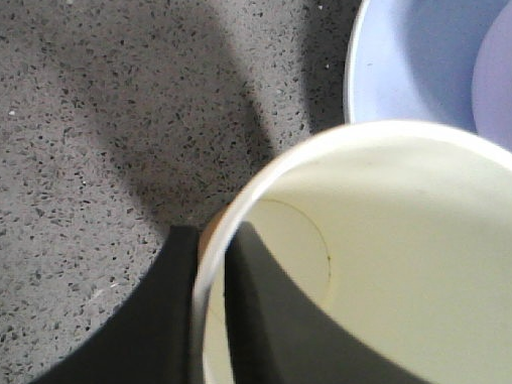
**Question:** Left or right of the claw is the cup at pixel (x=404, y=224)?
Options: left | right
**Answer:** right

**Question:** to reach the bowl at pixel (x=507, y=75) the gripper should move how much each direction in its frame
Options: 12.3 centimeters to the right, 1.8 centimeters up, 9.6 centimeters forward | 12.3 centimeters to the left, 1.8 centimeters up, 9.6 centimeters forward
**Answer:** 12.3 centimeters to the right, 1.8 centimeters up, 9.6 centimeters forward

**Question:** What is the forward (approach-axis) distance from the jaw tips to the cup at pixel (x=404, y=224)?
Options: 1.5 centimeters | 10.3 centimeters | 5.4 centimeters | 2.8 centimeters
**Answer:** 2.8 centimeters

